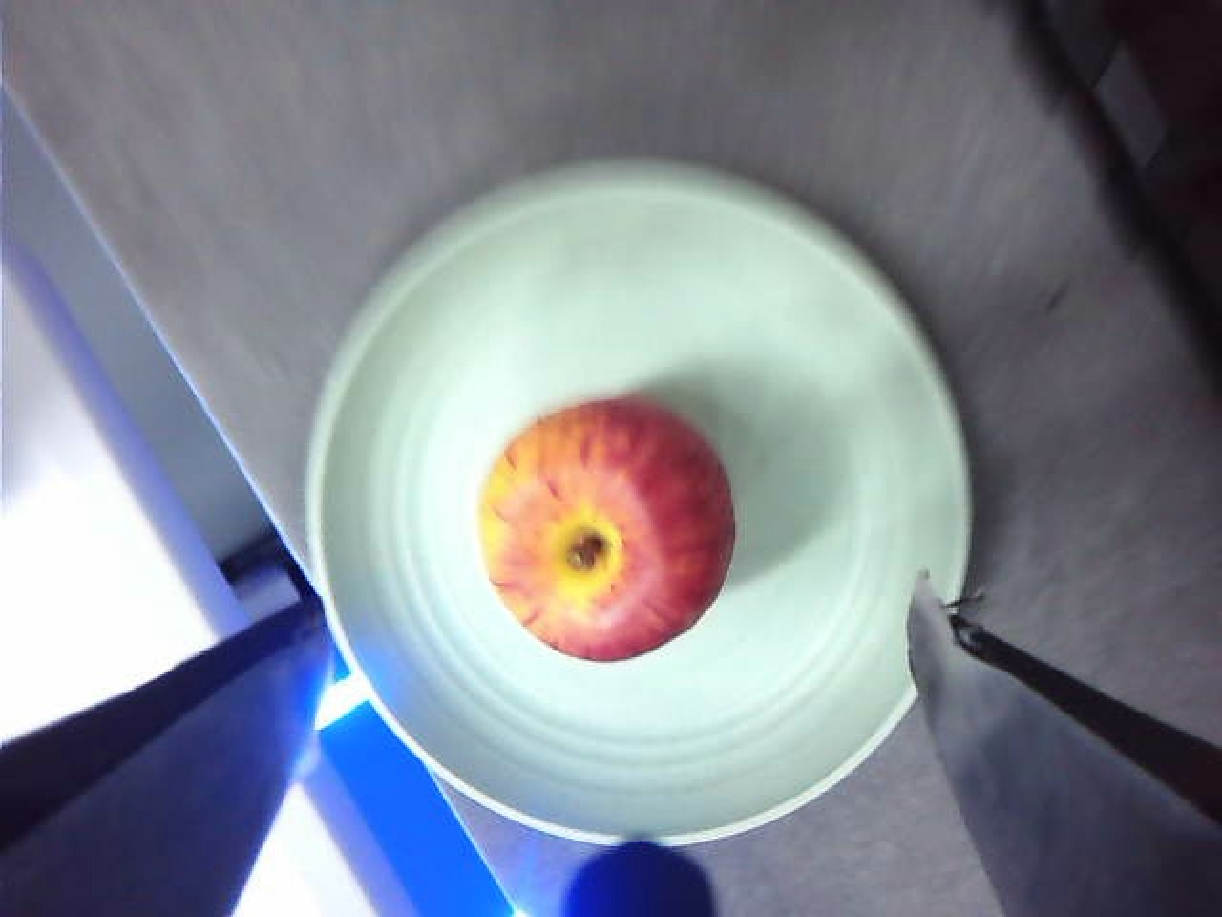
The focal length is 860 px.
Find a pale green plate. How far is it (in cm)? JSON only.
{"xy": [802, 383], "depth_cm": 27.2}
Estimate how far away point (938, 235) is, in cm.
26.7
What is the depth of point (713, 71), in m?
0.270
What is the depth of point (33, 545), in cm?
31.2
